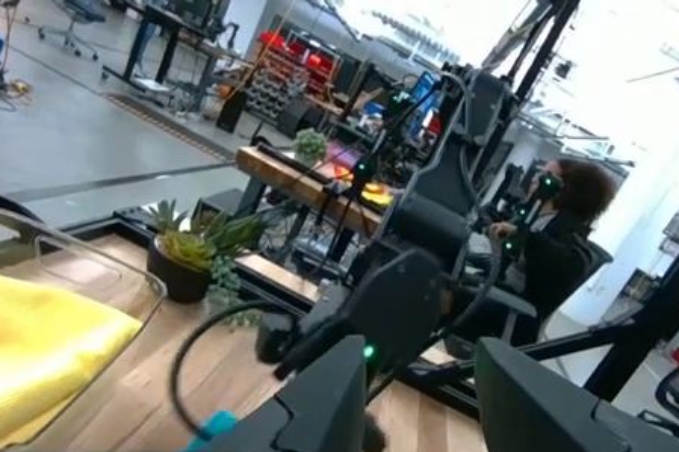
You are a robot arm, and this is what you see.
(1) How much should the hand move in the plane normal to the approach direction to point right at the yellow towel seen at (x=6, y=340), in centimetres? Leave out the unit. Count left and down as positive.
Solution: [27.4, 10.2]
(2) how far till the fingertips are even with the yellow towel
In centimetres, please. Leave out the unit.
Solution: 20.5
